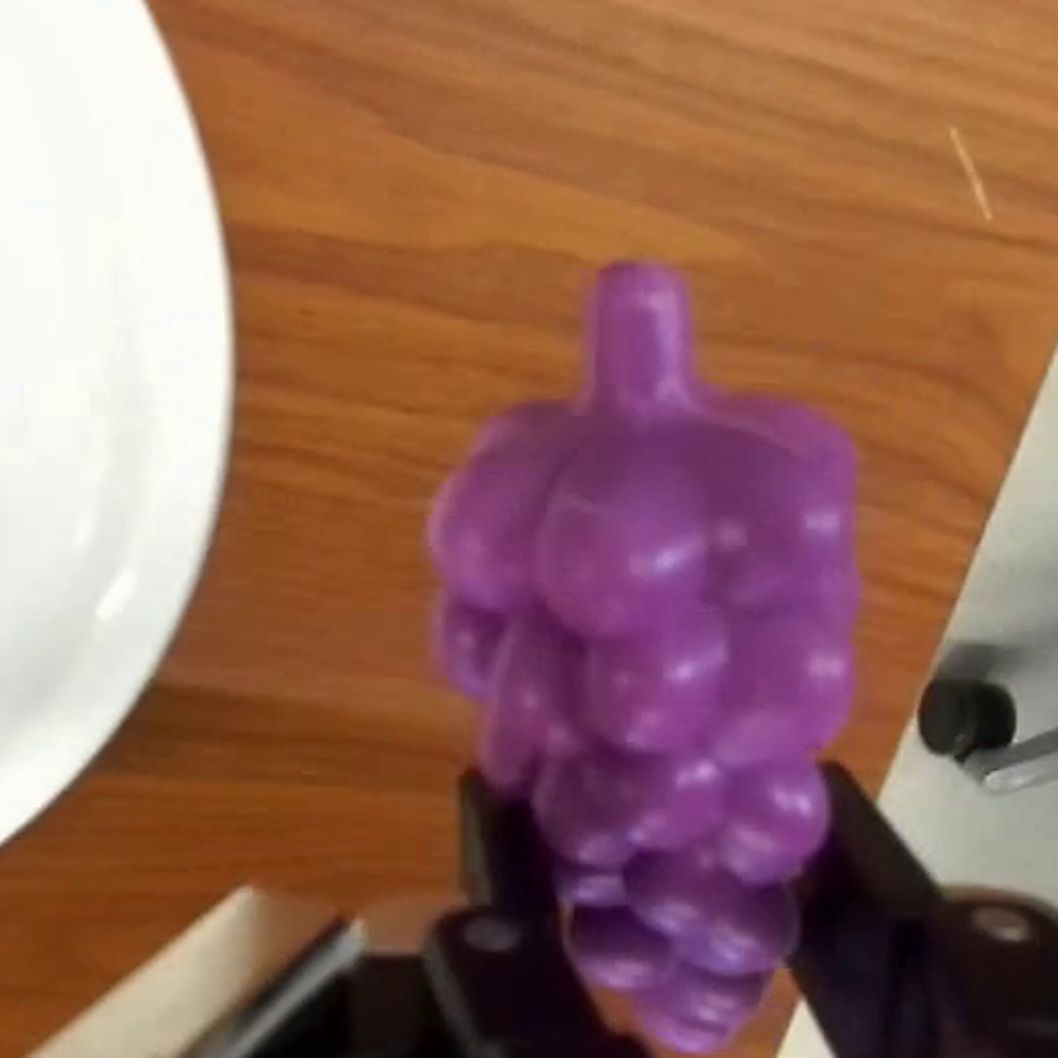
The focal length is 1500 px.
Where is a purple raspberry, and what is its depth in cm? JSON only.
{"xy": [651, 632], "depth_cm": 13.4}
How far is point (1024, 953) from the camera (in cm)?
12.3
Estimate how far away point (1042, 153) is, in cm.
30.2
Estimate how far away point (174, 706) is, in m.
0.327
